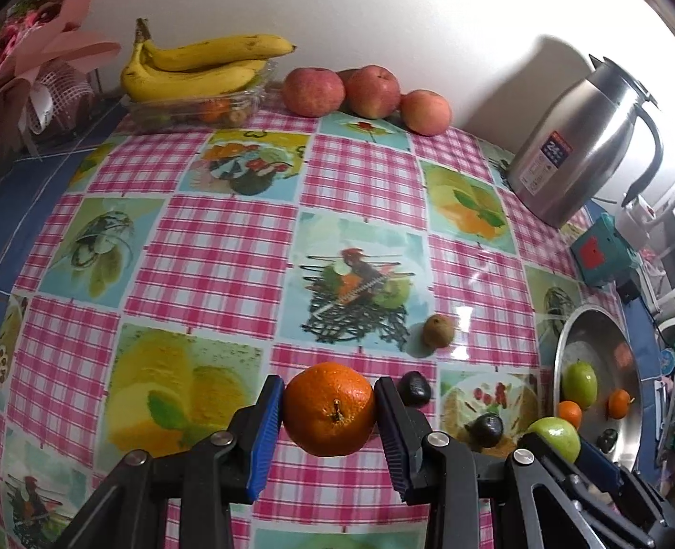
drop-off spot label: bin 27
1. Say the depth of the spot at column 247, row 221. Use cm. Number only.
23.5
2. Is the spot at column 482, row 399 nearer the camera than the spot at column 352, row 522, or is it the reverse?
spot at column 352, row 522
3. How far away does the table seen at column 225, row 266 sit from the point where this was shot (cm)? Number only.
21.2
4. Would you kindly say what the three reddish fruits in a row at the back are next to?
They are next to the container of bananas.
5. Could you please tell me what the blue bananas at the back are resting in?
The bananas are actually yellow, and they are resting in a clear container.
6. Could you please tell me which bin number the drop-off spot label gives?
The label gives bin 27.
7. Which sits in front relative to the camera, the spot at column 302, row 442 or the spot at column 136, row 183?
spot at column 302, row 442
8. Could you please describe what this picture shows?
A black gripper is around an orange fruit above a table with a checked, fruit-patterned cover, with other fruit, a metal bowl and a steel jug around it.
